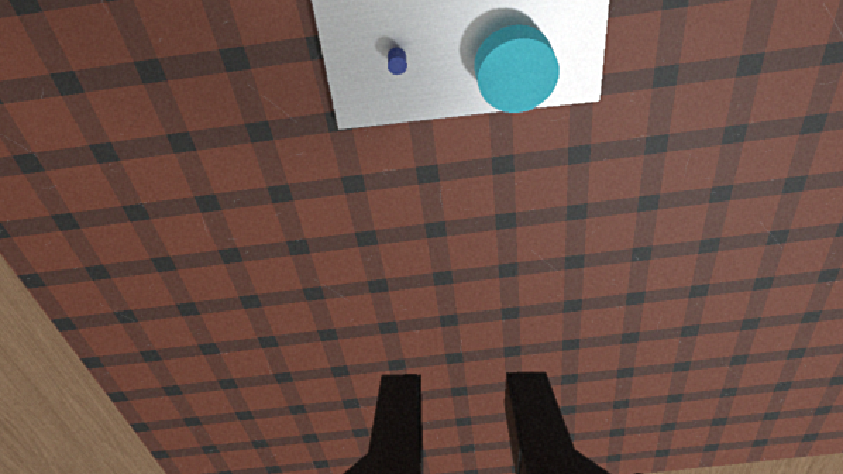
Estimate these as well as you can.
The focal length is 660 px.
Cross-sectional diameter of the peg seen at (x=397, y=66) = 1cm
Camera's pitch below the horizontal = 47°
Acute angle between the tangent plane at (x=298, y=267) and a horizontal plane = 0°
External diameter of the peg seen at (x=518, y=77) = 5cm
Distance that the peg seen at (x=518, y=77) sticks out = 2cm
